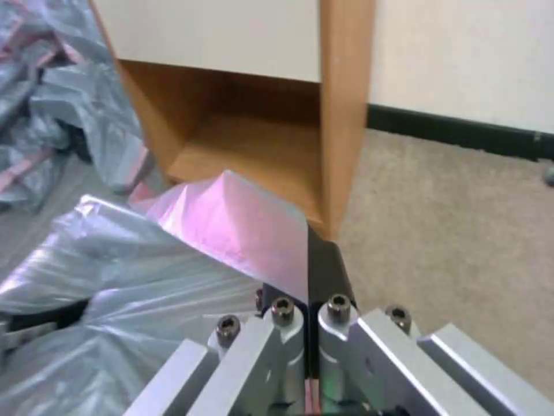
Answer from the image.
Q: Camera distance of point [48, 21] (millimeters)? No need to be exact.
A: Close to 789 mm.
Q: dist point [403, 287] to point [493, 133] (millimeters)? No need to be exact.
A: Straight line: 351 mm.
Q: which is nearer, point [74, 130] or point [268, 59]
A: Point [268, 59] is closer to the camera.
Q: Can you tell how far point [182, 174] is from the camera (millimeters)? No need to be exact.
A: 630 mm, roughly.
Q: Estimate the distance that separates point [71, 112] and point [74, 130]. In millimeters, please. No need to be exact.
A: approx 107 mm
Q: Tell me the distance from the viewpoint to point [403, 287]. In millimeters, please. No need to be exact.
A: Around 502 mm.
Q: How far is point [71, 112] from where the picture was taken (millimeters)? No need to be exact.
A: Estimated at 717 mm.
